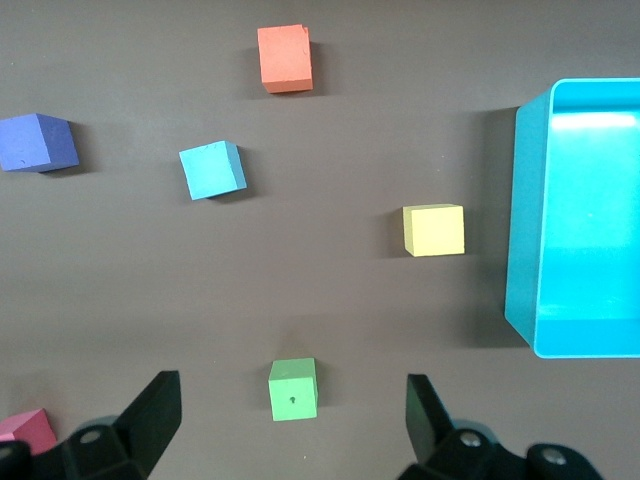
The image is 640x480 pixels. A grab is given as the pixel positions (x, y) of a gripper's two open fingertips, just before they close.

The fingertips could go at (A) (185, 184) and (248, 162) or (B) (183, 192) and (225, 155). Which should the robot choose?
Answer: A

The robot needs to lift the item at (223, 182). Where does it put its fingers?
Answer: [[206, 138], [228, 202]]

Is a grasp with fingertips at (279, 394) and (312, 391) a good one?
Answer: No

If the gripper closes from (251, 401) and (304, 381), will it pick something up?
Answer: No

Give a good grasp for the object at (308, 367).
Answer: [[267, 389], [323, 385]]

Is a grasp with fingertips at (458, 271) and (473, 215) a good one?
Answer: No

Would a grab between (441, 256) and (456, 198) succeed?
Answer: Yes

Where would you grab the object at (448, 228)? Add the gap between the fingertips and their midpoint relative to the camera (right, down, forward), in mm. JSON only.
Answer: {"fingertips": [[421, 260], [432, 196]], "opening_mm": 86, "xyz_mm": [137, -17, 508]}

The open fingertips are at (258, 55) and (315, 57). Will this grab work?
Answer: Yes

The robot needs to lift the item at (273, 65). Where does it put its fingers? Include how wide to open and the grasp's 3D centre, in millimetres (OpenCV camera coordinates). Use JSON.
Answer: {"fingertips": [[255, 63], [319, 60]], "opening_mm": 80, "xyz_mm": [-44, -226, 484]}

